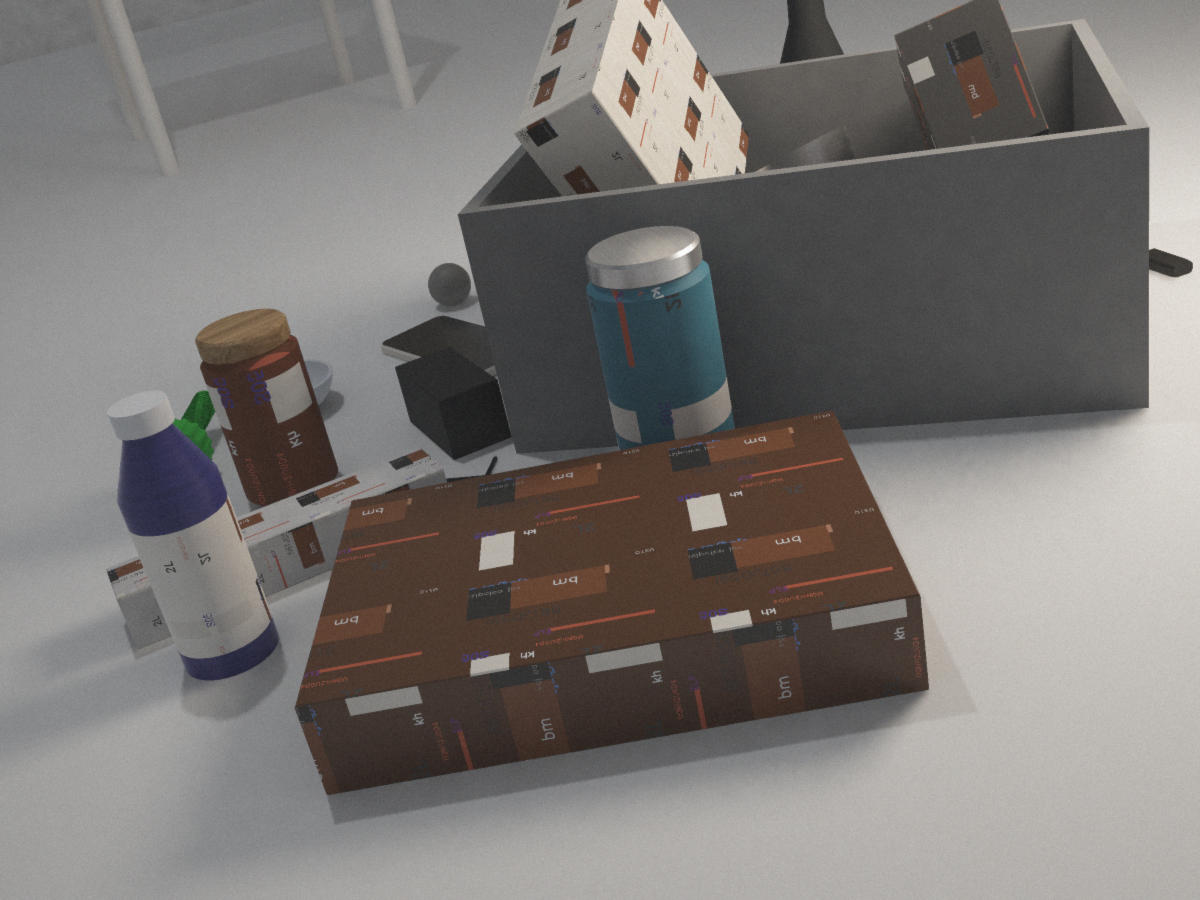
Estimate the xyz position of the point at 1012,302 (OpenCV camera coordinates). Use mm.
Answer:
(242, -87, 763)

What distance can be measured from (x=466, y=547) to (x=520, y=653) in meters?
0.107

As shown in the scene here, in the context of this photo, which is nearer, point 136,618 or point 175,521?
point 175,521

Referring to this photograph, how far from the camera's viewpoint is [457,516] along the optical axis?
707mm

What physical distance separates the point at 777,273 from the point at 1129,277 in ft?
0.655

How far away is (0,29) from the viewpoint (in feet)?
12.398

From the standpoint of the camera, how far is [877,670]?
0.582m

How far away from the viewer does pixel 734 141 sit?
3.208ft

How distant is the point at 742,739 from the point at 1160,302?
512mm

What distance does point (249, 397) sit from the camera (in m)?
0.833

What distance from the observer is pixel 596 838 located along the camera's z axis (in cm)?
54.5

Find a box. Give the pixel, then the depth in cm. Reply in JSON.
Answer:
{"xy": [968, 78], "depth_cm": 81.5}

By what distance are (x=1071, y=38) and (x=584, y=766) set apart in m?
0.678

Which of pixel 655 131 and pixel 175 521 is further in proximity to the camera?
pixel 655 131

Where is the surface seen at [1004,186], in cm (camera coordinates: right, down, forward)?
(22.8, -14.8, 73.1)

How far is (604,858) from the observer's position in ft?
1.752

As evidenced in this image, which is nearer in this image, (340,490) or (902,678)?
(902,678)

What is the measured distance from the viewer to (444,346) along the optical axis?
106.6cm
